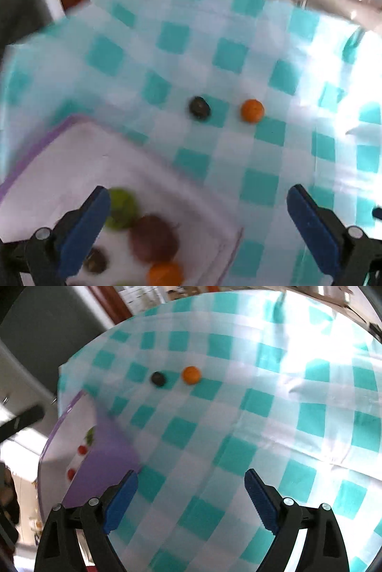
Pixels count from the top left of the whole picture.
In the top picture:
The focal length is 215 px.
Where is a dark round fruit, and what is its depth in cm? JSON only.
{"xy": [199, 108], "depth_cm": 37.2}
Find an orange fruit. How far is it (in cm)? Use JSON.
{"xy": [252, 110], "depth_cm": 37.2}
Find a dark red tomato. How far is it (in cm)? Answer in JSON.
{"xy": [153, 238], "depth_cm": 23.0}
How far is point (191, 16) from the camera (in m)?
0.377
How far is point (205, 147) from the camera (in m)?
0.358
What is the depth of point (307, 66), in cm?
38.0
